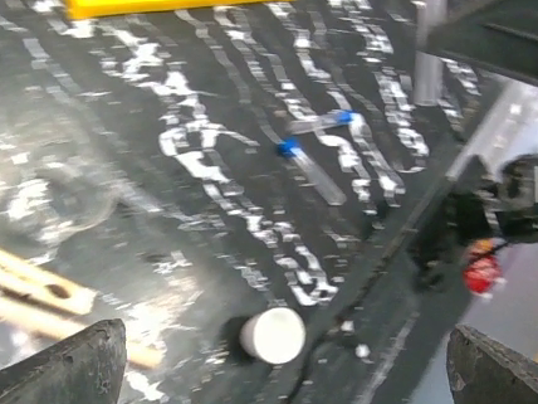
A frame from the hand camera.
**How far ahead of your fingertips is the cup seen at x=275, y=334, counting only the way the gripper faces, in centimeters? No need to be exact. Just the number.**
16

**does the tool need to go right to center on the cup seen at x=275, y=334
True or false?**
false

